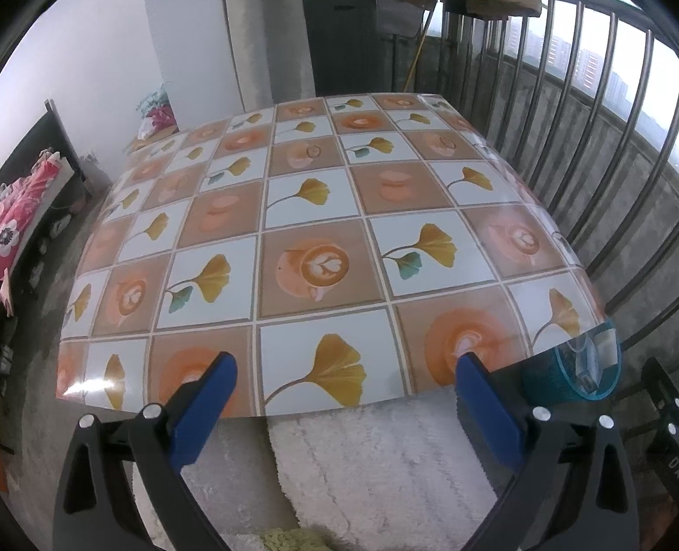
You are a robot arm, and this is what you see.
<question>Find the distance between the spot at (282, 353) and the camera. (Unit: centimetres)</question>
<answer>18.3 centimetres</answer>
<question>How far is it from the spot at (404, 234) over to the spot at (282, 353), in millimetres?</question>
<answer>149 millimetres</answer>
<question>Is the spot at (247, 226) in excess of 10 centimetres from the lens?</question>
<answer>Yes</answer>
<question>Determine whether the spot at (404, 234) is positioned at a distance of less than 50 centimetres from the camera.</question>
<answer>Yes</answer>
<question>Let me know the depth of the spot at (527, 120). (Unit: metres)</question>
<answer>0.835 metres</answer>
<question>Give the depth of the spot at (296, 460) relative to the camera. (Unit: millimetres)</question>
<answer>158 millimetres</answer>
